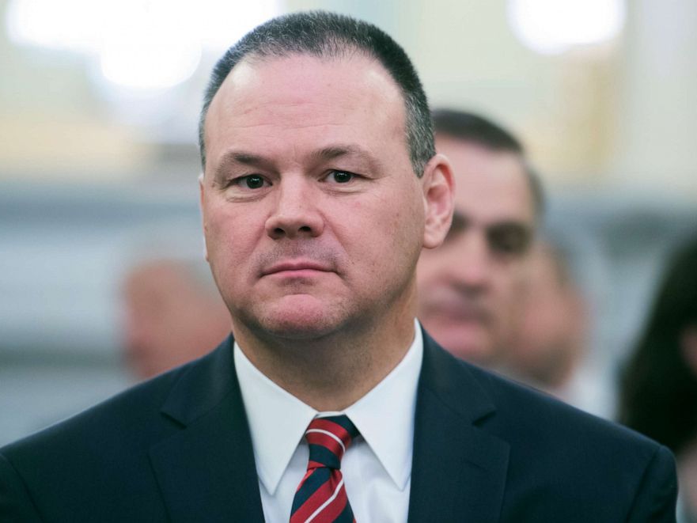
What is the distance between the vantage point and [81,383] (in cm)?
1742

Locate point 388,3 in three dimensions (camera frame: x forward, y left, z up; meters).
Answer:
(19.08, -0.29, 1.92)

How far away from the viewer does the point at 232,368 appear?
6.02 metres

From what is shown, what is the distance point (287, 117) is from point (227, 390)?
0.69 m

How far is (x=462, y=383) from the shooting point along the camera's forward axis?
613 cm

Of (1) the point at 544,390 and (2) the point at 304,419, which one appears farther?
(1) the point at 544,390

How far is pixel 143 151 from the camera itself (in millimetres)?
18689

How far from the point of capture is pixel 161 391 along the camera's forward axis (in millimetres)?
6036

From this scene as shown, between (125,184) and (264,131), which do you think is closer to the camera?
(264,131)

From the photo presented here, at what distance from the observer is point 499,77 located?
63.6ft

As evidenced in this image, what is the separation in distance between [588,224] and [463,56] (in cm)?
164

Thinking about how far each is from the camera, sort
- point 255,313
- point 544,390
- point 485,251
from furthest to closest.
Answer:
point 544,390 → point 485,251 → point 255,313

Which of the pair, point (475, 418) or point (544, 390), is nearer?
point (475, 418)

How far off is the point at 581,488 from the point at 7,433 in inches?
460

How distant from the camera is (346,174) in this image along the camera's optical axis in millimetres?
5676

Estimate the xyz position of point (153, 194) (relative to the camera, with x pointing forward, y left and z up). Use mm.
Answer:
(18202, 1385, 477)

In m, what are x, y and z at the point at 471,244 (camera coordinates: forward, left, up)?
(8.19, -0.39, 0.06)

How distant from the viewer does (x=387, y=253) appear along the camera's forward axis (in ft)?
18.7

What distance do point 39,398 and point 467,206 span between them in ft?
31.3

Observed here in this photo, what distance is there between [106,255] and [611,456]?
40.0 ft

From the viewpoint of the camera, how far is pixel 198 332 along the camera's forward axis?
33.5 ft

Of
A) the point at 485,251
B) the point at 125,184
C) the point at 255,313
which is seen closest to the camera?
the point at 255,313

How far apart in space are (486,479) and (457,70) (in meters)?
13.8
